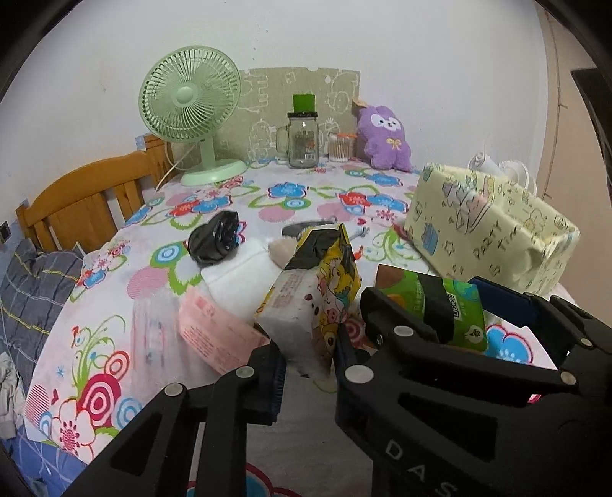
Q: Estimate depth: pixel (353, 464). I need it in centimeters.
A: Roughly 9.8 centimeters.
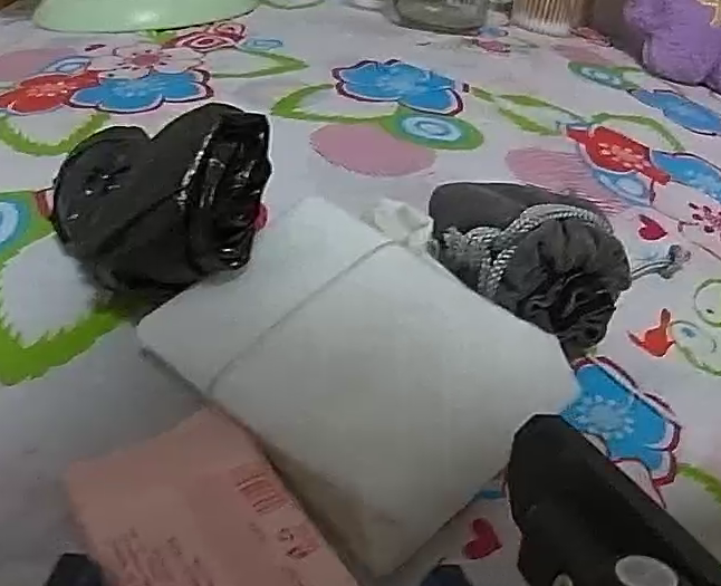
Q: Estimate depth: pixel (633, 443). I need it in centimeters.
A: Roughly 16.6 centimeters.
